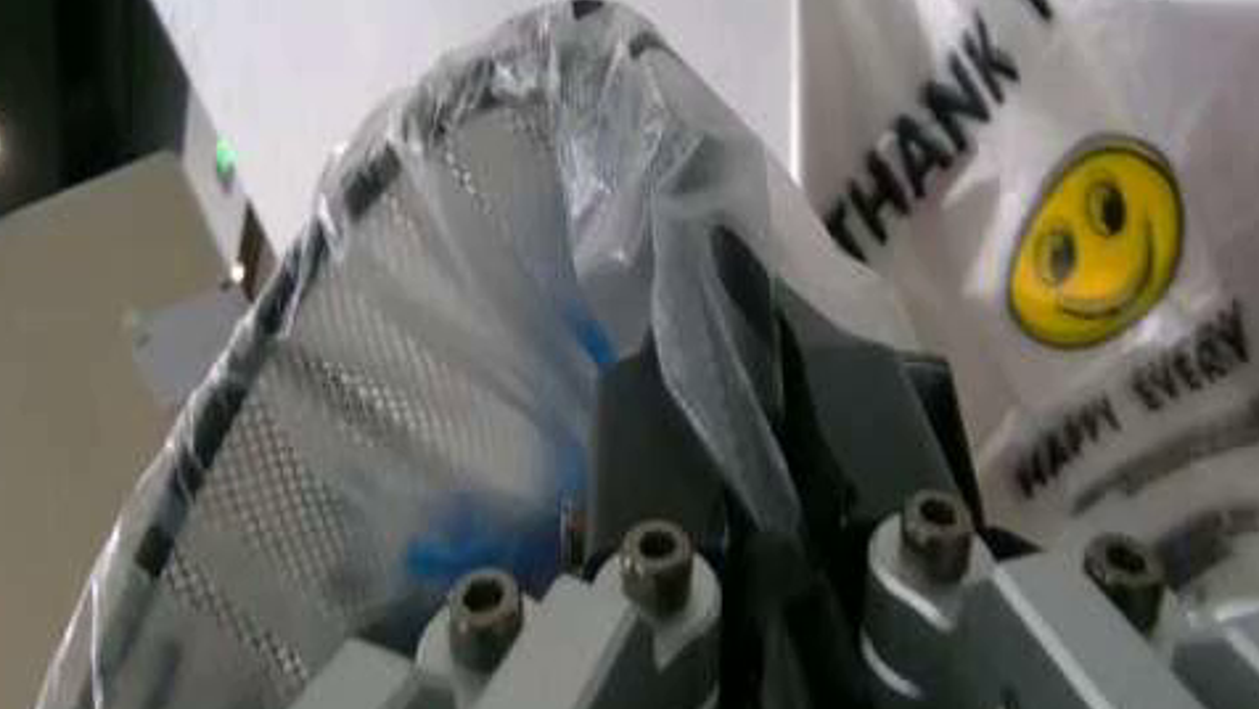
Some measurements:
Width across the yellow smiley at x=1096, y=255, please.
About 67 mm
Determine the length of the yellow smiley at x=1096, y=255.
About 97 mm
What's the camera's distance to the yellow smiley at x=1096, y=255?
About 392 mm
